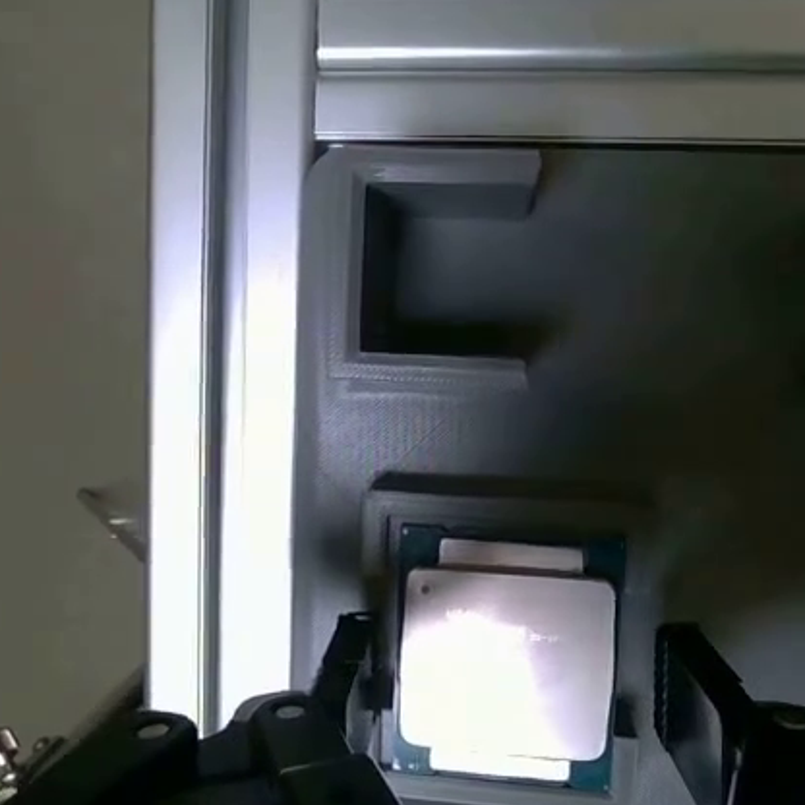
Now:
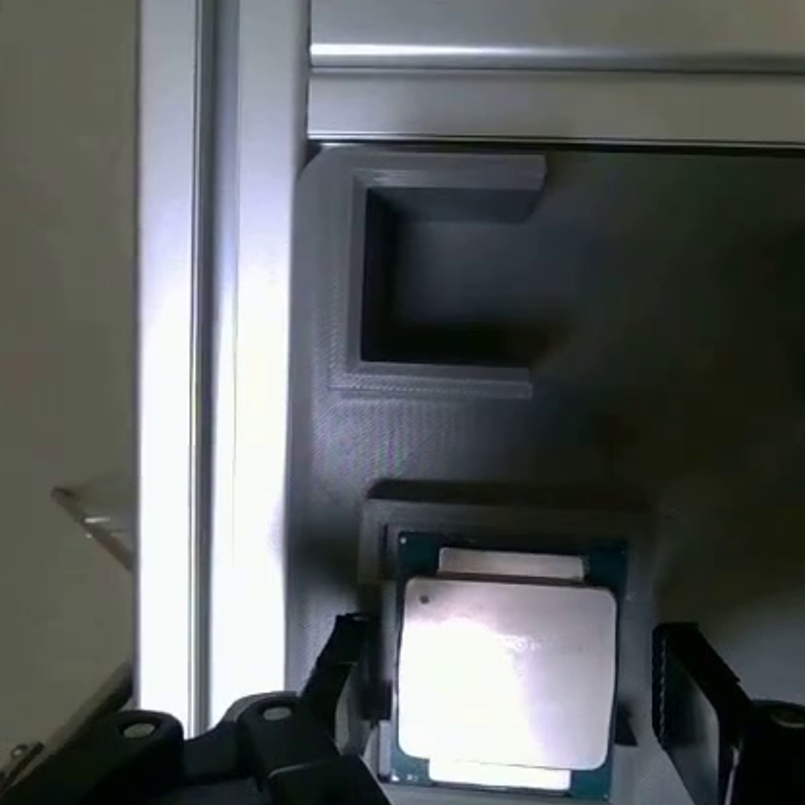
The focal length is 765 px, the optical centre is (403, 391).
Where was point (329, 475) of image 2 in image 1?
[334, 467]
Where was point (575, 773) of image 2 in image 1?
[574, 763]
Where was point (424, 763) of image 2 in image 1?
[426, 752]
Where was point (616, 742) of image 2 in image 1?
[615, 734]
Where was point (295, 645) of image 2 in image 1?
[300, 639]
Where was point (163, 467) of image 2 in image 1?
[173, 460]
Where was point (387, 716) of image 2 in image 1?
[389, 706]
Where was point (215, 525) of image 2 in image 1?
[223, 517]
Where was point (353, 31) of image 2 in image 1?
[358, 36]
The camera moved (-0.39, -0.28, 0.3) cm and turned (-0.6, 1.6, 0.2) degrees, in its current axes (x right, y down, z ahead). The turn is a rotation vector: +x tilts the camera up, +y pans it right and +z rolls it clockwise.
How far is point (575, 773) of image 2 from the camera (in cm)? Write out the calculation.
In image 1: (574, 763)
Lens distortion: small
Without the rotation = (574, 763) rotated by (0.6, -1.6, -0.2) degrees = (552, 750)
Shift in x = 552 - 575 = -23 px
Pixels from centre = 552 - 403 = 149 px
Depth = (focal length * move right - pixels from centre * move ahead) / shift = (765 * (-0.39) - 149 * 0.3) / (-23) = (-298.35 - 44.7) / (-23) = -343.05 / (-23) = 14.9 cm
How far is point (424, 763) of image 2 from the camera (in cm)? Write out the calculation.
In image 1: (426, 752)
Lens distortion: small
Without the rotation = (426, 752) rotated by (0.6, -1.6, -0.2) degrees = (406, 742)
Shift in y = 742 - 763 = -21 px
Pixels from centre = 742 - 391 = 351 px
Depth = (focal length * move down - pixels from centre * move ahead) / shift = (765 * (-0.28) - 351 * 0.3) / (-21) = (-214.2 - 105.3) / (-21) = -319.5 / (-21) = 15.2 cm
